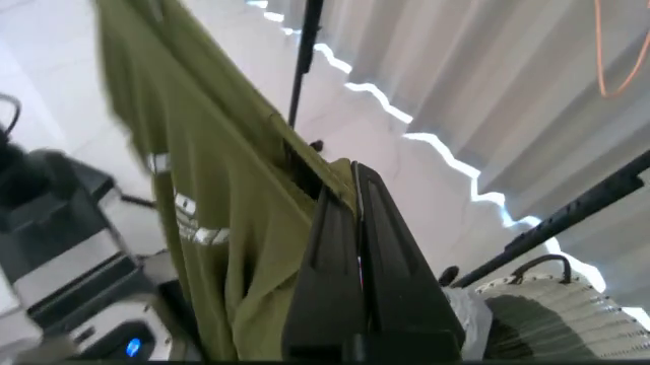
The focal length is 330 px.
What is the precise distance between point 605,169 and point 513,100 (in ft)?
1.219

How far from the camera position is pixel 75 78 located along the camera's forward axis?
1.354 meters

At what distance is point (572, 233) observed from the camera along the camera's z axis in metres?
1.250

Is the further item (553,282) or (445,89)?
(445,89)

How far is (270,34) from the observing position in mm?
1802

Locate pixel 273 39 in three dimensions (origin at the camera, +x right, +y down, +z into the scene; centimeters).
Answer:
(-26.4, -78.6, 178.2)

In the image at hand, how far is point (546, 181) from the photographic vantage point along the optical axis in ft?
3.971

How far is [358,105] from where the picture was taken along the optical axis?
1614mm

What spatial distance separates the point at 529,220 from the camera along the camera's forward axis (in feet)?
4.413

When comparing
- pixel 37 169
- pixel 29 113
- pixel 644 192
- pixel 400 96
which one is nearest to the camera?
pixel 37 169

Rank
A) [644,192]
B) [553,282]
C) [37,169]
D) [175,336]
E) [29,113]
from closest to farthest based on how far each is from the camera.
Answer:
[175,336]
[37,169]
[553,282]
[644,192]
[29,113]

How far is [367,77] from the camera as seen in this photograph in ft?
5.436

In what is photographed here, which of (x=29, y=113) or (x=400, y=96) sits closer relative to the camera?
(x=29, y=113)

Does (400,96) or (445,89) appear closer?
(445,89)

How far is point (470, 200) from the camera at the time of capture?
4.608ft

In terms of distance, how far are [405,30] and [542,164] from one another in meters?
0.771

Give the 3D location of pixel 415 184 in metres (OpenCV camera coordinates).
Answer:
(0.399, 0.005, 1.393)

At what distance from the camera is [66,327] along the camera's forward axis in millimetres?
474

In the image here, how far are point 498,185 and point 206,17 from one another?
1695mm

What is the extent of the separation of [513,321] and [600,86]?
0.732 metres

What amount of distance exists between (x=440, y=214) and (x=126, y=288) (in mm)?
1135

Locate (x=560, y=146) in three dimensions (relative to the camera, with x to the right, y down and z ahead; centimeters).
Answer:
(83.5, -12.7, 113.5)

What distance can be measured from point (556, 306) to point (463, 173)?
0.769 m
